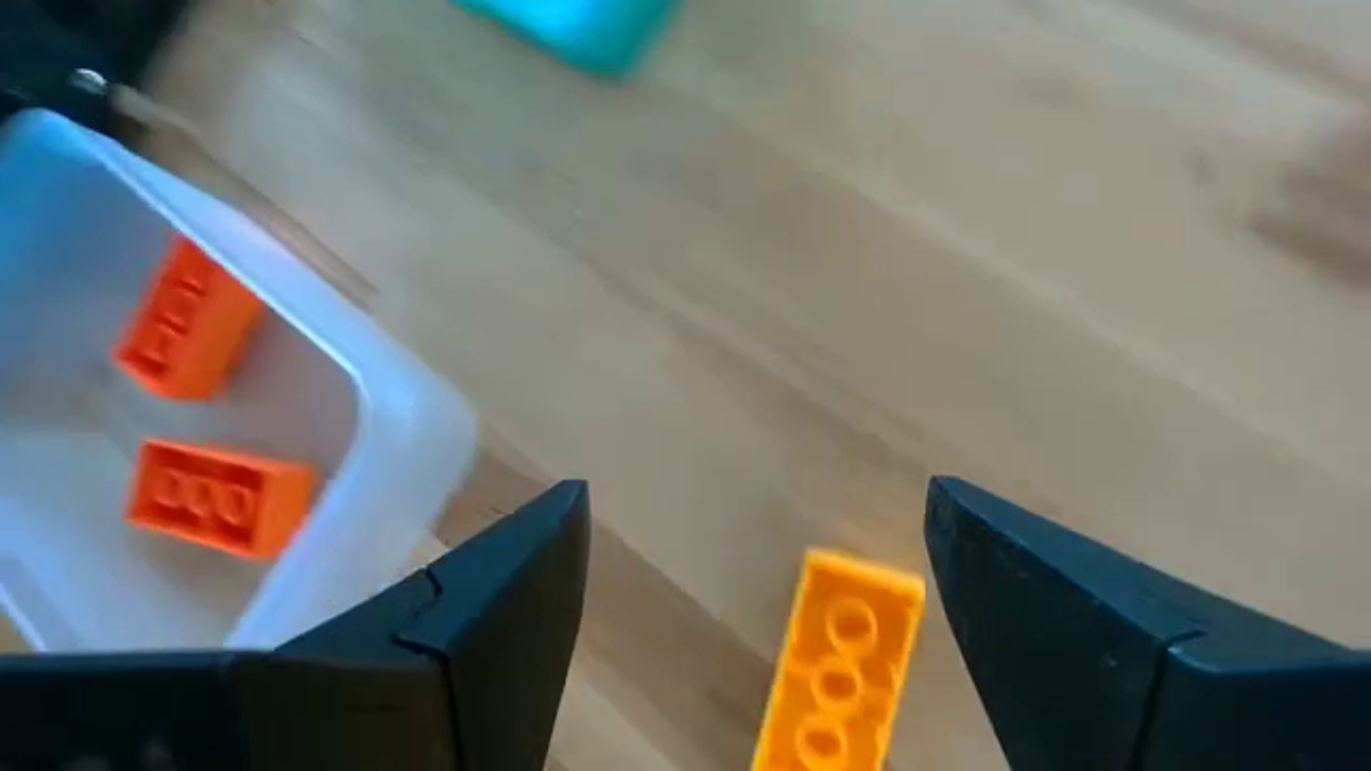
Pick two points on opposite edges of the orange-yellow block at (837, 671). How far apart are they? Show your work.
Actual span ≈ 3.3 cm
Edge pixels: (778, 656), (902, 688)
Span in the image = sqrt((902 - 778)^2 + (688 - 656)^2) = 128 px
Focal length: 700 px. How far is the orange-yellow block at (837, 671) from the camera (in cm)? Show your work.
Distance from the camera = focal length * actual span / span in the image = 700 * 3.3 / 128 = 18.0 cm
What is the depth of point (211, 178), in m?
0.296
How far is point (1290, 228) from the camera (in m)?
0.185
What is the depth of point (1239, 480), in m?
0.182
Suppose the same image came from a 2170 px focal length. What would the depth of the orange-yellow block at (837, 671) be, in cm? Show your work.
Distance from the camera = focal length * actual span / span in the image = 2170 * 3.3 / 128 = 55.9 cm
